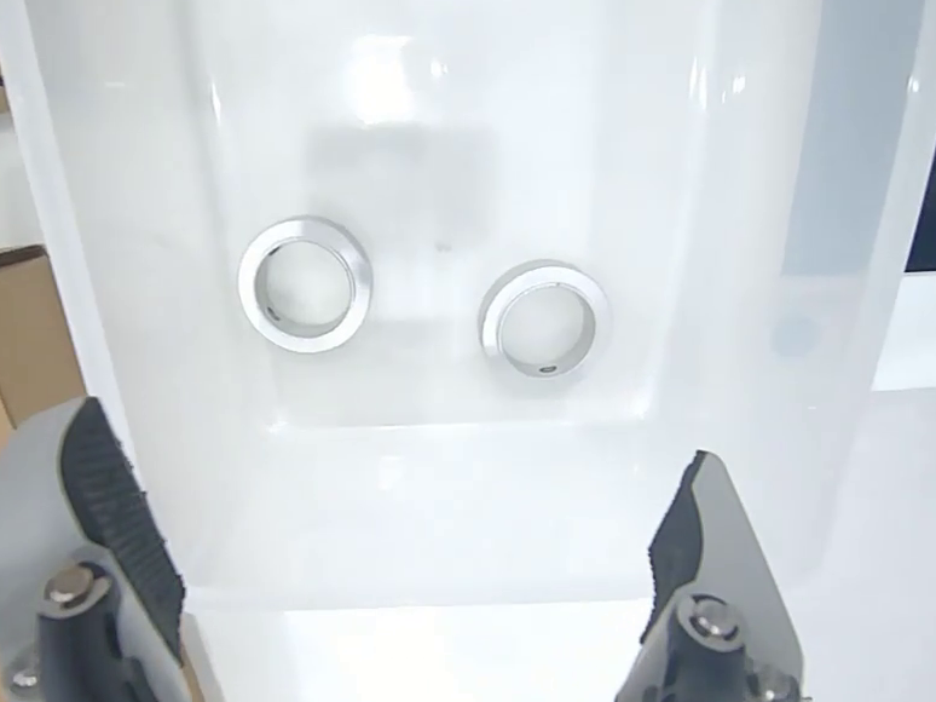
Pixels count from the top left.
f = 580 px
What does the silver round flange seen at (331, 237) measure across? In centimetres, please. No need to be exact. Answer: 5
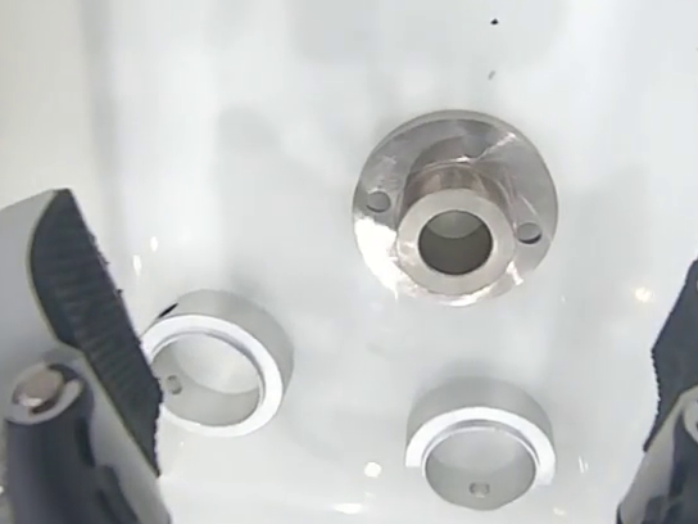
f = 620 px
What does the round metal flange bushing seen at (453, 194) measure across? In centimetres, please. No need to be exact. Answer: 5
